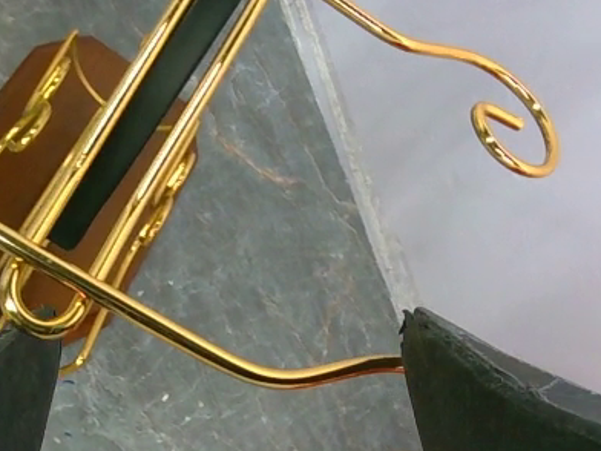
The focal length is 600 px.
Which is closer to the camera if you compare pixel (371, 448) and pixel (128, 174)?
pixel (128, 174)
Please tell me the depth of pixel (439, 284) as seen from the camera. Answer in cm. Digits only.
49.2
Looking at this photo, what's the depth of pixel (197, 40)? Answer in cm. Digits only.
13.6
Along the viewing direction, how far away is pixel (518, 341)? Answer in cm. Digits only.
44.7
